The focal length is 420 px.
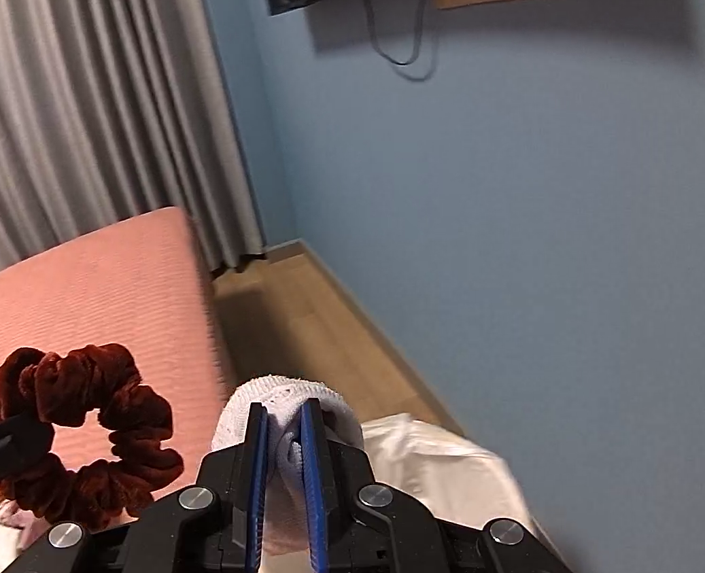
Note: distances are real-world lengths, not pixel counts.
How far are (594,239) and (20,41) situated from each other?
6.309 ft

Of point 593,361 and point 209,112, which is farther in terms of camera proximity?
point 209,112

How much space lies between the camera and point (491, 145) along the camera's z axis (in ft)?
1.97

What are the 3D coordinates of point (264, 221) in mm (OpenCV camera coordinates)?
(-390, -294, 1862)

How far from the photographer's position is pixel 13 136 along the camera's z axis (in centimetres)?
123.1

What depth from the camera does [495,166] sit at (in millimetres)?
612

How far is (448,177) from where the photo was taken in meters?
0.74

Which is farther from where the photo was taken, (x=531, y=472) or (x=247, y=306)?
(x=247, y=306)

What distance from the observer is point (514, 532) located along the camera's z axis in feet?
0.23

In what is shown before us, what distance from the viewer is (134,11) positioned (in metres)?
1.22

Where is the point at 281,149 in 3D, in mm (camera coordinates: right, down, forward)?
(-287, -585, 1706)

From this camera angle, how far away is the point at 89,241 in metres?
1.10

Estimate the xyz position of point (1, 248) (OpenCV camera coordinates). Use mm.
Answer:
(-1462, -194, 1320)

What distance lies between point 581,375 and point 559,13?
49.2 centimetres

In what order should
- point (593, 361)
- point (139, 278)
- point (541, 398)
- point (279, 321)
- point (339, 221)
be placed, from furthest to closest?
1. point (279, 321)
2. point (339, 221)
3. point (139, 278)
4. point (541, 398)
5. point (593, 361)

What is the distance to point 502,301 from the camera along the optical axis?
711mm

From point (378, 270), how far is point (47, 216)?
55.13 inches

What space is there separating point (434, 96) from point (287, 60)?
2.604 ft

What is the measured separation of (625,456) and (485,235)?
42.6cm

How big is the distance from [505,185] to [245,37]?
135.8 cm

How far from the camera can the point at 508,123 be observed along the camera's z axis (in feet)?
1.80

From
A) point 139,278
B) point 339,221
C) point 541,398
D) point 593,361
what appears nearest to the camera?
point 593,361

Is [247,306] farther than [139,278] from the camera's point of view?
Yes
